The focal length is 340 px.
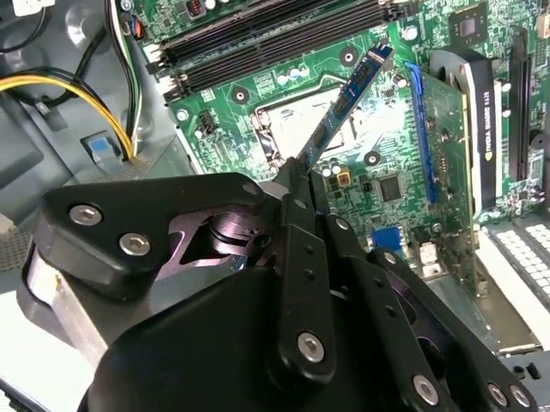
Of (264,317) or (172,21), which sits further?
(172,21)

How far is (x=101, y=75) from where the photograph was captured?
0.237m

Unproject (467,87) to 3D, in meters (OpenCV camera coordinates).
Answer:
(0.091, -0.054, 0.159)

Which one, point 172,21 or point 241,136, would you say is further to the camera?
point 241,136

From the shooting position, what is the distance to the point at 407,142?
0.246 meters

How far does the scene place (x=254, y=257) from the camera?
120 mm

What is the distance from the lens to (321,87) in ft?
0.745

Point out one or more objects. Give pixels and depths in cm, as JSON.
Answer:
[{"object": "green motherboard", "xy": [404, 180], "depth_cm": 26.3}, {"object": "graphics card", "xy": [477, 128], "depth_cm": 16.6}]

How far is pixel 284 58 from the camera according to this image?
21.4 cm

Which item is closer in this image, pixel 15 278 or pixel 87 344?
pixel 87 344

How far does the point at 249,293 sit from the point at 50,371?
145 millimetres

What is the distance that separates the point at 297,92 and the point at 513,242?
201 mm

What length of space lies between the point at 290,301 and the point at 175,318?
0.94 inches

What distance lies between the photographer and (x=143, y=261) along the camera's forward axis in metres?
0.071

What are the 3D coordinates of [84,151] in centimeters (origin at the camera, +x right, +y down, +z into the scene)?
(-15.1, -4.1, 26.9)

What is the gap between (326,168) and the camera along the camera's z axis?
0.252m

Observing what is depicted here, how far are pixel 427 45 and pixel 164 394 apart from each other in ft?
0.767

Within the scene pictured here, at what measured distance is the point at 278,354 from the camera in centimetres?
6.1
